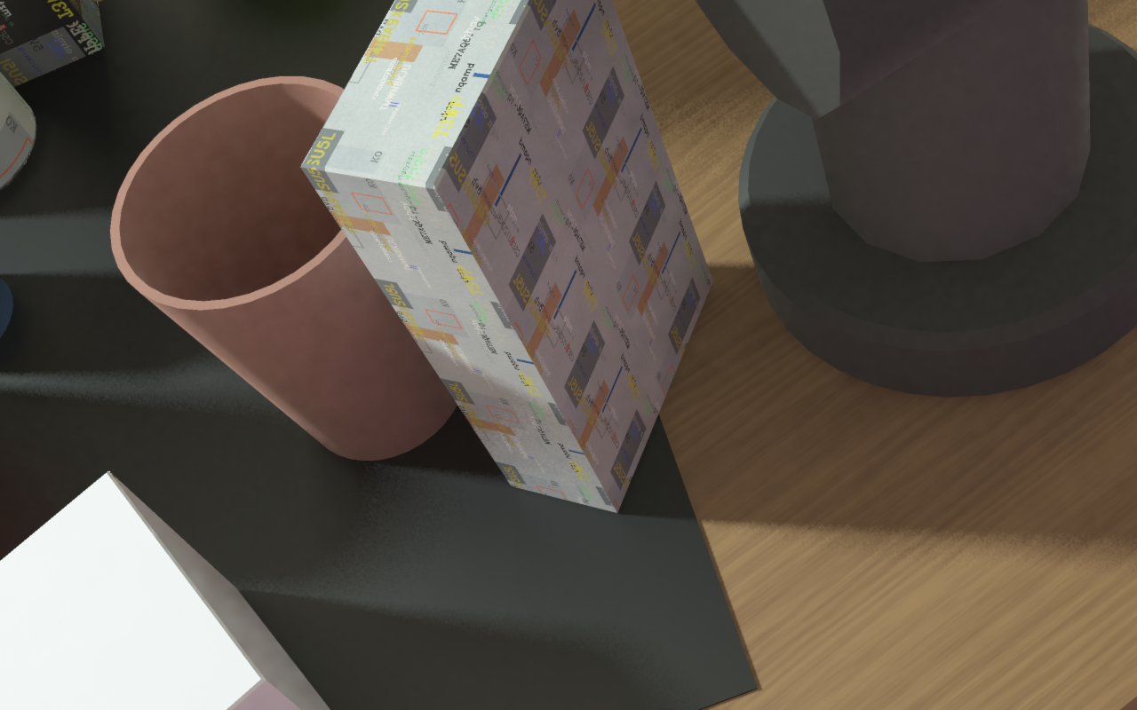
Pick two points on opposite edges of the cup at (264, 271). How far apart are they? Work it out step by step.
True size ≈ 12.3 cm
Edge pixels: (202, 101), (328, 448)
Size in pixels = √((328 − 202)² + (448 − 101)²) = 369 px
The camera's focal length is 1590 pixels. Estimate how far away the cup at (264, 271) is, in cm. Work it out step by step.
Depth = focal length × true size ÷ size in pixels = 1590 × 12.3 ÷ 369 = 53.0 cm
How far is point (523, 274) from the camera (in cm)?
41.5
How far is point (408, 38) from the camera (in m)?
0.396
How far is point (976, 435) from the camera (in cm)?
48.4
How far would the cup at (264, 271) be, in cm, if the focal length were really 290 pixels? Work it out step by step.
Depth = focal length × true size ÷ size in pixels = 290 × 12.3 ÷ 369 = 9.7 cm
